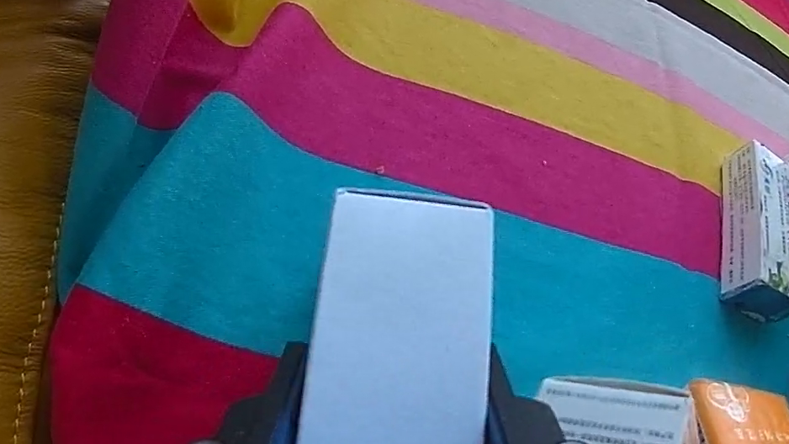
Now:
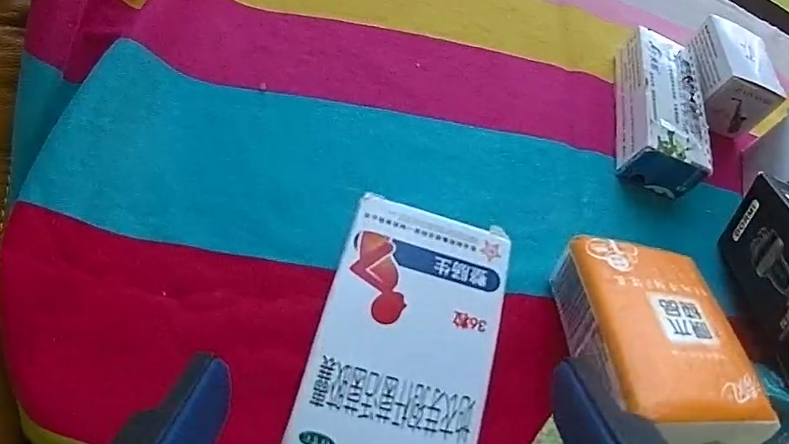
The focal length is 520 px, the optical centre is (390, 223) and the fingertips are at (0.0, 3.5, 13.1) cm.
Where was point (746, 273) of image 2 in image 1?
out of view
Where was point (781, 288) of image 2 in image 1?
out of view
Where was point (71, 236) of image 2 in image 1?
[146, 337]
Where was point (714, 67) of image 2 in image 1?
out of view
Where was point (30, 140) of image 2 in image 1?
[93, 200]
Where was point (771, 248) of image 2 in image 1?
out of view
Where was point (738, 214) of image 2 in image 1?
out of view
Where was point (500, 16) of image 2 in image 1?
[619, 110]
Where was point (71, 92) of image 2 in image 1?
[150, 149]
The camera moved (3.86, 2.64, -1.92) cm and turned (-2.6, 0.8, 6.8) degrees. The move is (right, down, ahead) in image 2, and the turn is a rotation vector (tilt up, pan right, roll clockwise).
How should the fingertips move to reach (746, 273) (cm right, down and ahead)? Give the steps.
Match in image 1: out of view, so can't triangulate
Estimated depth ≈ 17.1 cm
Right of the camera ≈ 14.2 cm
Down from the camera ≈ 2.0 cm
From the fingertips = (right, down, depth) − fingertips = (14.2, 2.0, 17.1) − (0.0, 3.5, 13.1) = (14.2, -1.5, 4.0) cm
Is that point where the fingertips would close? no
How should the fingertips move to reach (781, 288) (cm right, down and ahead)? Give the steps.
Match in image 1: out of view, so can't triangulate
Estimated depth ≈ 14.8 cm
Right of the camera ≈ 14.2 cm
Down from the camera ≈ 2.4 cm
From the fingertips = (right, down, depth) − fingertips = (14.2, 2.4, 14.8) − (0.0, 3.5, 13.1) = (14.2, -1.1, 1.7) cm
Is that point where the fingertips would close? no
